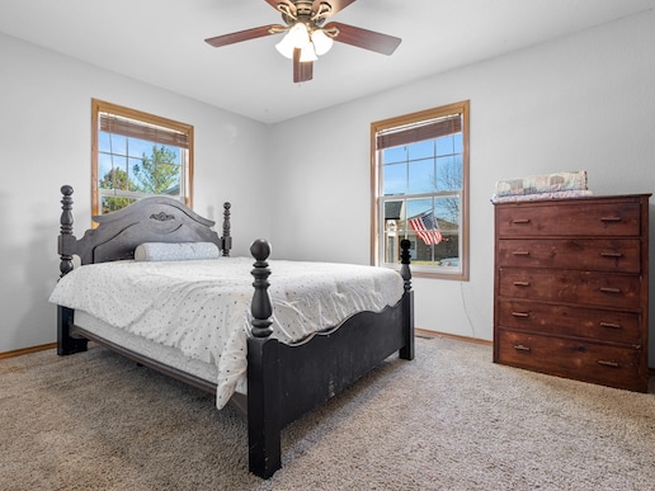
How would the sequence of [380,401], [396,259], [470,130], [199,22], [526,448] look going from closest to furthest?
1. [526,448]
2. [380,401]
3. [199,22]
4. [470,130]
5. [396,259]

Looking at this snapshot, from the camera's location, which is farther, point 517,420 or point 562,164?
point 562,164

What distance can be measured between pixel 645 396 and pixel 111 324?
11.2ft

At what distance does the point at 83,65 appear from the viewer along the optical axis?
316 centimetres

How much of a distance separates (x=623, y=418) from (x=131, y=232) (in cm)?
383

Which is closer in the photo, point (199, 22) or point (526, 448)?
point (526, 448)

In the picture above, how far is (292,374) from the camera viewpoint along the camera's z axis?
1640mm

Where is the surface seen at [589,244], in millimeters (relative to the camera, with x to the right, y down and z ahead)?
(1769, -10, 2539)

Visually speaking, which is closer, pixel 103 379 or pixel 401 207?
pixel 103 379

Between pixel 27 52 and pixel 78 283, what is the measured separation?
2.05 m

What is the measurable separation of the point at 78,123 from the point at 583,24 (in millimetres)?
4366

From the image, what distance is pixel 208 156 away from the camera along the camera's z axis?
427 cm

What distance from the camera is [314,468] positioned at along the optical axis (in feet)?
4.99

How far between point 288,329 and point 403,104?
3.08 meters

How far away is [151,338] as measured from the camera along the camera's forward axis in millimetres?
1931

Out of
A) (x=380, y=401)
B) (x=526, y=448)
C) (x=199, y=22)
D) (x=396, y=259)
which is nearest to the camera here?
(x=526, y=448)

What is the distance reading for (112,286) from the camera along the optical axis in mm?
2316

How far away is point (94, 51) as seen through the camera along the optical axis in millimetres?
2995

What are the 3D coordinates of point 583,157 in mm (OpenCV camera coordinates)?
(2032, -703, 2974)

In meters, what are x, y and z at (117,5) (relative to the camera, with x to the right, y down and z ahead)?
(-1.51, -1.72, 2.40)

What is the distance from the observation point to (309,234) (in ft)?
15.2

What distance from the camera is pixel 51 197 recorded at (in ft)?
9.79

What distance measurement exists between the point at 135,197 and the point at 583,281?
13.2 feet
